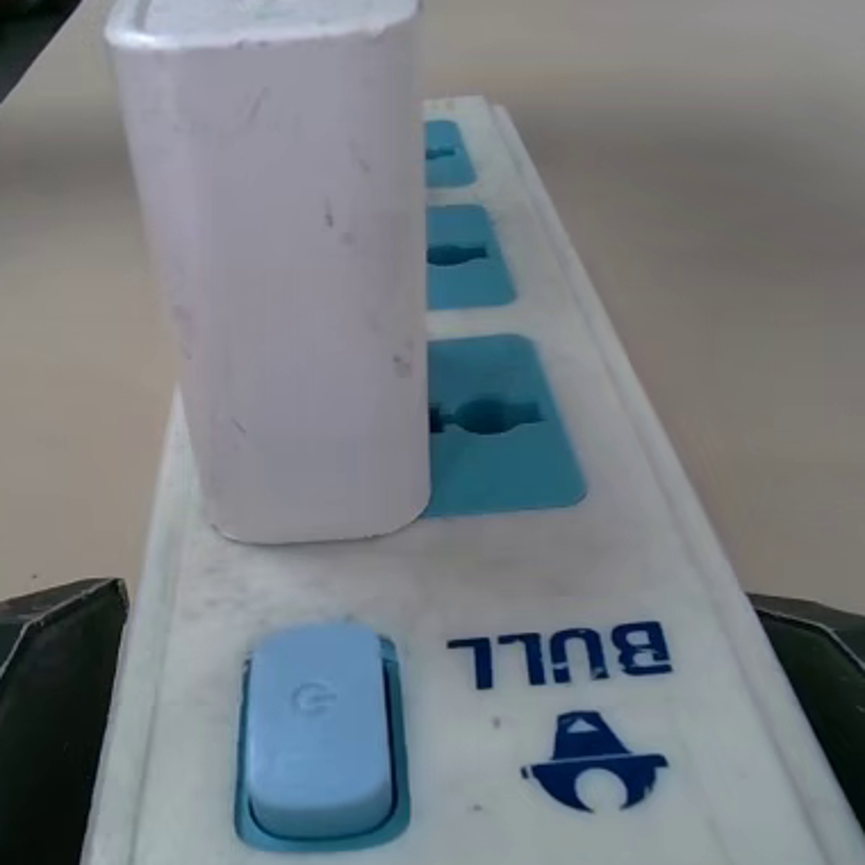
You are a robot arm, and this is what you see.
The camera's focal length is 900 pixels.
What does the pale blue switch near (317,734) measure across?
Roughly 0.011 m
Looking at this photo, what's the depth of the pale blue switch near (317,734)?
Roughly 0.068 m
